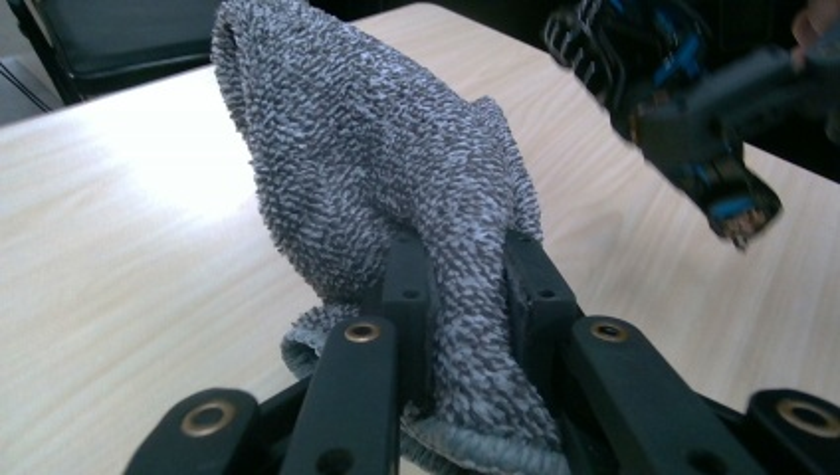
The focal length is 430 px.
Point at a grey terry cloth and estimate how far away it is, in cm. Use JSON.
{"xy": [383, 155], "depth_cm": 10.8}
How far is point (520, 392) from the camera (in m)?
0.075
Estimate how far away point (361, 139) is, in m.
0.110
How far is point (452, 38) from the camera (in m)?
0.486
